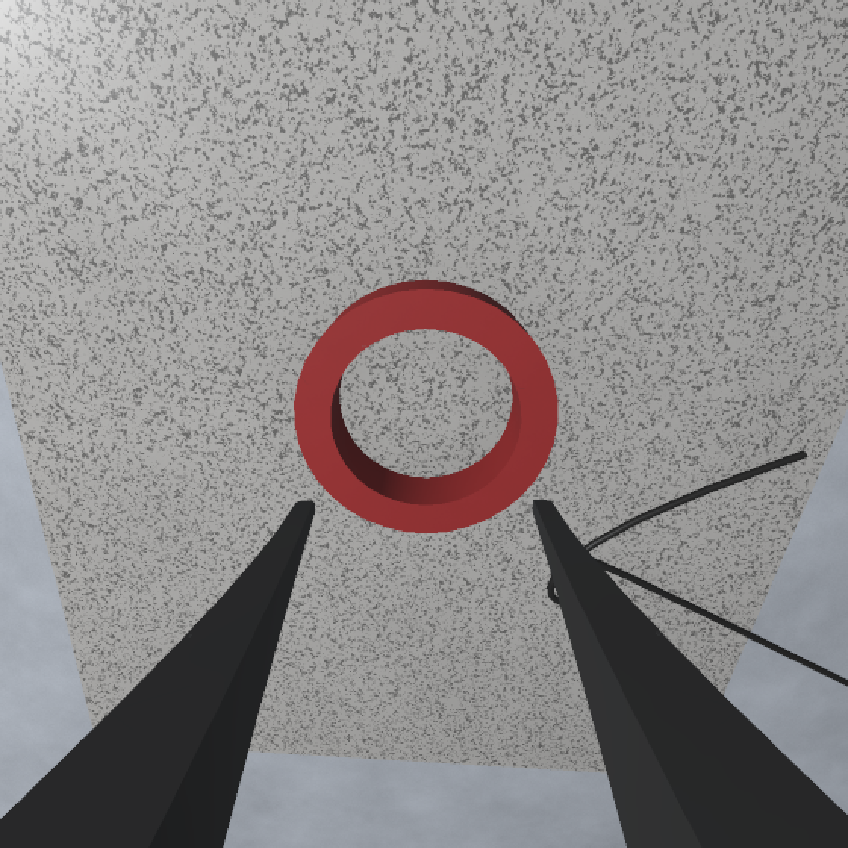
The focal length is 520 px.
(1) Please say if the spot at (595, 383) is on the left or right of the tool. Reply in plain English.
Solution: To center on the spot at (595, 383), the arm must translate right.
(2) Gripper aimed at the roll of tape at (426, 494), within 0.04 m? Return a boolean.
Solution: True
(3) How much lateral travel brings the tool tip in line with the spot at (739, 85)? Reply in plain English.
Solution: The lateral offset of the spot at (739, 85) from the gripper fingertips is 0.110 m to the right.
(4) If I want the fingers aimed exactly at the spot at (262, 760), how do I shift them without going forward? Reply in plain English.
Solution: The lateral and vertical move bringing the gripper in line with the spot at (262, 760) is 0.101 m to the left and 0.233 m down.
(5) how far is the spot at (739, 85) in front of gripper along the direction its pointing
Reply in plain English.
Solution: The along-axis distance from the fingertips to the spot at (739, 85) works out to 0.071 m.
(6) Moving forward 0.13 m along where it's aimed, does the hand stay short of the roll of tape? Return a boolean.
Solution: False
